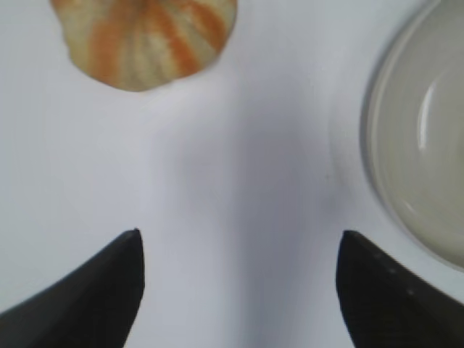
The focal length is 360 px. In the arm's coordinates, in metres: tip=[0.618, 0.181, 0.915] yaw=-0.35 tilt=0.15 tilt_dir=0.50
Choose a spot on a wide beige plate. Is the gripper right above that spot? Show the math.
Wide beige plate: pixel (416, 110)
Where the gripper would land: (218, 165)
Error right in the image: about 0.134 m
Error up in the image: about 0.035 m
Image right, in the arm's axes = (cos(yaw), sin(yaw)) = (cos(-0.35), sin(-0.35)) = (0.939, -0.343)
Image up, in the arm's axes = (-sin(yaw), cos(yaw)) = (0.343, 0.939)
Move = error right * image right + error up * image up = 0.134 * (0.939, -0.343) + 0.035 * (0.343, 0.939) = (0.138, -0.013) m
New position = tip + move = (0.618, 0.181) + (0.138, -0.013) = (0.756, 0.168) m
Distance to move = sqrt(0.138^2 + (-0.013)^2) = 0.139 m
Lined up (within 0.02 m)? 0.139 >= 0.02, so no
